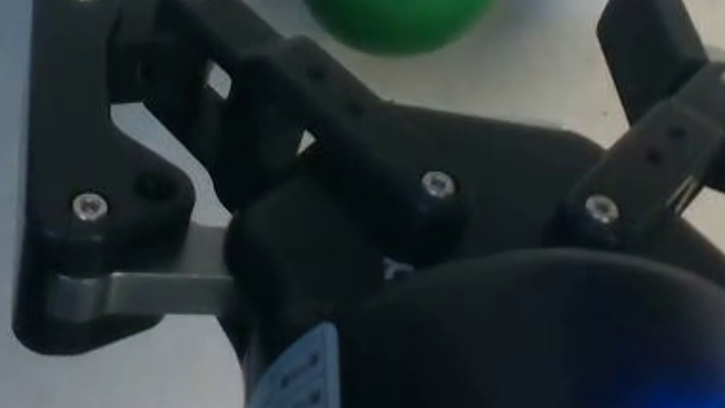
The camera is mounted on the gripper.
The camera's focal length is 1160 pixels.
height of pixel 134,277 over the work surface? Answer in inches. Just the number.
5.0
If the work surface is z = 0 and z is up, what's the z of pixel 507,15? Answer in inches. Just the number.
0.0
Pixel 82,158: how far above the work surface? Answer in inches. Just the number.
4.5
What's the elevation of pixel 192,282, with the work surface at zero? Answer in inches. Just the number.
5.0
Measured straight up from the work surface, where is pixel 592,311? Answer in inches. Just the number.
6.0
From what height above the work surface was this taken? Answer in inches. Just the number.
9.2
